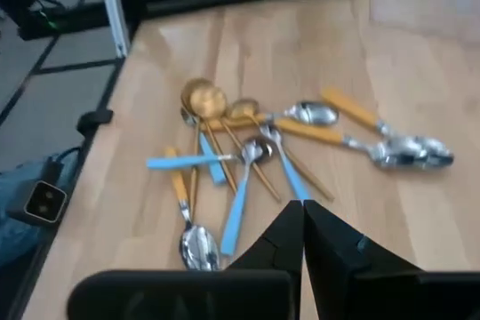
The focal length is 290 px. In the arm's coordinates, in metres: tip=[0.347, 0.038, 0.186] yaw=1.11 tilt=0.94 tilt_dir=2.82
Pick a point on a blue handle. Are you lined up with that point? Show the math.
Blue handle: pixel (235, 216)
Going straight down, the gripper lands at: (325, 290)
Error right in the image ≈ -0.092 m
Error up in the image ≈ 0.075 m
Image right, in the arm's axes = (cos(yaw), sin(yaw)) = (cos(1.11), sin(1.11)) = (0.445, 0.896)
Image up, in the arm's axes = (-sin(yaw), cos(yaw)) = (-0.896, 0.445)
Move = error right × image right + error up × image up = -0.092 × (0.445, 0.896) + 0.075 × (-0.896, 0.445) = (-0.108, -0.049) m
New position = tip + move = (0.347, 0.038) + (-0.108, -0.049) = (0.239, -0.011) m
Length of the move = √((-0.108)² + (-0.049)²) = 0.119 m
Lined up (within 0.02 m)? 0.119 ≥ 0.02, so no
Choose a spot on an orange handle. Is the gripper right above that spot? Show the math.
Orange handle: pixel (334, 97)
Going straight down, the gripper lands at: (325, 290)
Error right in the image ≈ 0.035 m
Error up in the image ≈ 0.241 m
Image right, in the arm's axes = (cos(yaw), sin(yaw)) = (cos(1.11), sin(1.11)) = (0.445, 0.896)
Image up, in the arm's axes = (-sin(yaw), cos(yaw)) = (-0.896, 0.445)
Move = error right × image right + error up × image up = 0.035 × (0.445, 0.896) + 0.241 × (-0.896, 0.445) = (-0.200, 0.139) m
New position = tip + move = (0.347, 0.038) + (-0.200, 0.139) = (0.147, 0.177) m
Length of the move = √((-0.200)² + 0.139²) = 0.244 m
Lined up (within 0.02 m)? 0.244 ≥ 0.02, so no
